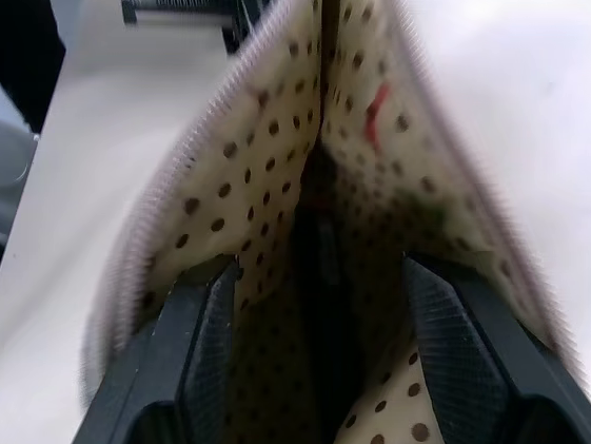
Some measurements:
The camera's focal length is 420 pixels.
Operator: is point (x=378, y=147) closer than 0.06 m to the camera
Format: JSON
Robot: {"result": false}
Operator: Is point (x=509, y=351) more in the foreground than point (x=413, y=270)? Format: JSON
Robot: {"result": true}
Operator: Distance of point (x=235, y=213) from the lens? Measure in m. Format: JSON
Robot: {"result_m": 0.098}
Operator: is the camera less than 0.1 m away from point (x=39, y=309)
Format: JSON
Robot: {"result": false}
